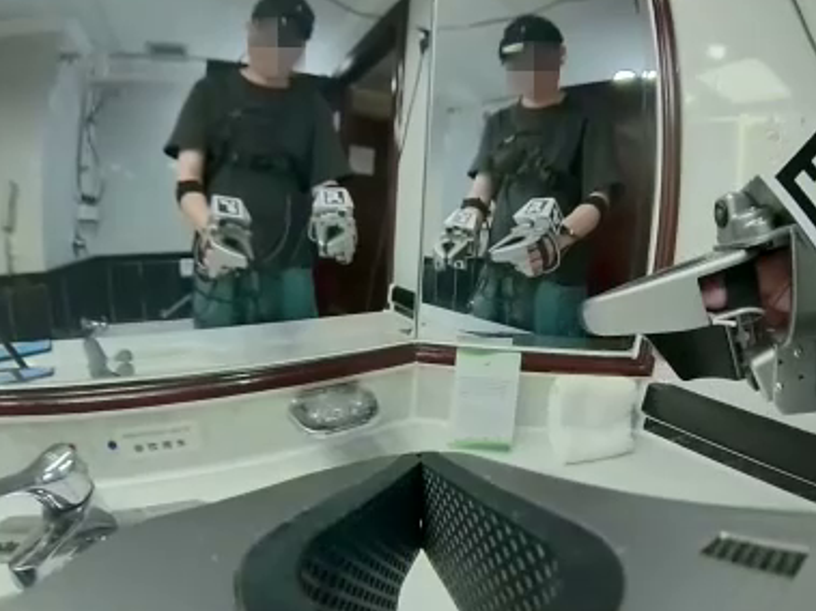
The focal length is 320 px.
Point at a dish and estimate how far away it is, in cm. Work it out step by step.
Position in the image: (336, 411)
Edge pixels: (289, 416), (376, 403)
Size in the image = sqrt((376 - 289)^2 + (416 - 403)^2) = 88 px
Real size: about 10.9 cm
Distance = focal length * real size / size in the image = 320 * 10.9 / 88 = 39.6 cm
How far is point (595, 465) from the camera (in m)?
0.390
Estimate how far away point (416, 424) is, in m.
0.494
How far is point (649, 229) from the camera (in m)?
0.422
